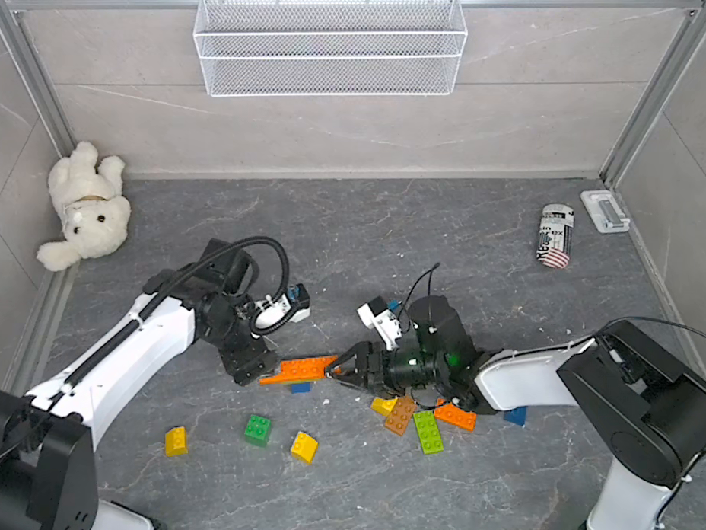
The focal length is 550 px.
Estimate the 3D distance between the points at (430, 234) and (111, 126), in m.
0.705
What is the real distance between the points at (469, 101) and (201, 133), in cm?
55.8
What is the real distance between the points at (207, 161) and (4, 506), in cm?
88.6
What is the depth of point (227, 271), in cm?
70.3
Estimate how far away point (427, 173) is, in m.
1.266
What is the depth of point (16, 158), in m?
1.030
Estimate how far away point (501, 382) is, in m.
0.665
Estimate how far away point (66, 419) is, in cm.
44.6
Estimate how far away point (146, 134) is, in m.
1.175
